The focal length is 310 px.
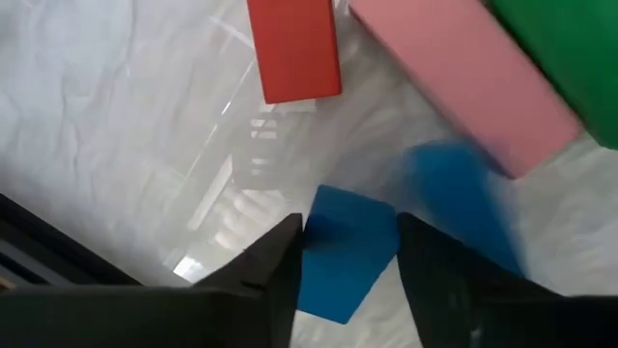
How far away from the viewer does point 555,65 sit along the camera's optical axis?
3.19 inches

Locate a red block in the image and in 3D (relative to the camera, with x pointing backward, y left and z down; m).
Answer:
[294,48], at (-0.090, 0.005, -0.037)

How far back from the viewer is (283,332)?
80 mm

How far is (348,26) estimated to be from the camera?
10.0 cm

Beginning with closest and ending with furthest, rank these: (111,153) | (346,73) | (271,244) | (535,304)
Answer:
(535,304), (271,244), (346,73), (111,153)

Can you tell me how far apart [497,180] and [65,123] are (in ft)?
0.544

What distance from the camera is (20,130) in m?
0.127

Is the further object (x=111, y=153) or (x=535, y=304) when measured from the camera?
(x=111, y=153)

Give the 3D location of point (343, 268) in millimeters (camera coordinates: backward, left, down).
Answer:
(-102, -10, 30)

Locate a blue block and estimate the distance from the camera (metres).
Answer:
[344,253], 0.100 metres

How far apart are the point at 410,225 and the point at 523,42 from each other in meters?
0.059

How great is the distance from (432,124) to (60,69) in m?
0.138

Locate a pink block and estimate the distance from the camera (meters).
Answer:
(463, 82), 0.087 meters

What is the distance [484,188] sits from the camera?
0.097m

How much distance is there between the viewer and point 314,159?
11.5 centimetres

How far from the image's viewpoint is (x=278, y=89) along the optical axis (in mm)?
94

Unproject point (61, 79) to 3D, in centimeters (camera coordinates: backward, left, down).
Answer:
(-11.7, 9.5, -3.7)

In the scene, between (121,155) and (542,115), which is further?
(121,155)

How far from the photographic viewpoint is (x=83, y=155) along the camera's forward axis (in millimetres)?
127
